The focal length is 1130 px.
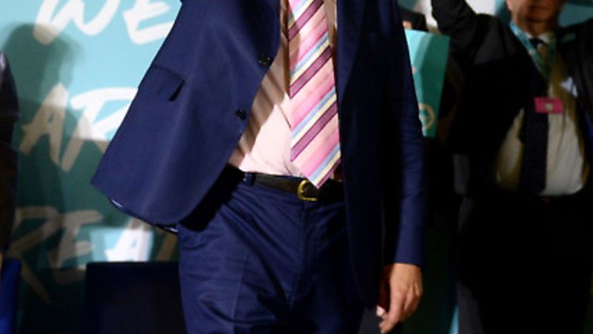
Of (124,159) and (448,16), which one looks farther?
(448,16)

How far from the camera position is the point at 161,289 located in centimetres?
395

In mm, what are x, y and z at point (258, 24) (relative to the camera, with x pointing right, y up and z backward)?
(-68, 258, -2058)

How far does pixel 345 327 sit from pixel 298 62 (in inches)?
19.9

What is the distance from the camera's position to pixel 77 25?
14.2 feet

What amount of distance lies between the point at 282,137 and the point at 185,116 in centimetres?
18

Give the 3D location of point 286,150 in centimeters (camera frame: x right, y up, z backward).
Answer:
(-2, 3, -207)

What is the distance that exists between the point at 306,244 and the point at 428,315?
2310 millimetres

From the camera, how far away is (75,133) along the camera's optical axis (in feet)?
14.1

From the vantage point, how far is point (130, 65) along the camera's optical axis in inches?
170

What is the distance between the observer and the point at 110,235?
4304 millimetres

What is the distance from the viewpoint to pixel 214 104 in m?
2.02

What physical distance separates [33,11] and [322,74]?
96.9 inches

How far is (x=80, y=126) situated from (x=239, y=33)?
2.39 meters

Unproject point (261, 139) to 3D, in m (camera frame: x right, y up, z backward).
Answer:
(-0.06, 0.05, -2.08)

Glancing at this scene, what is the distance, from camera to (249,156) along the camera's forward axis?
2.07 metres

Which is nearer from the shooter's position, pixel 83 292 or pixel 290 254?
pixel 290 254

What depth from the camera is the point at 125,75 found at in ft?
14.2

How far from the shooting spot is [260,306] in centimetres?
199

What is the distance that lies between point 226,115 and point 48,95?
244cm
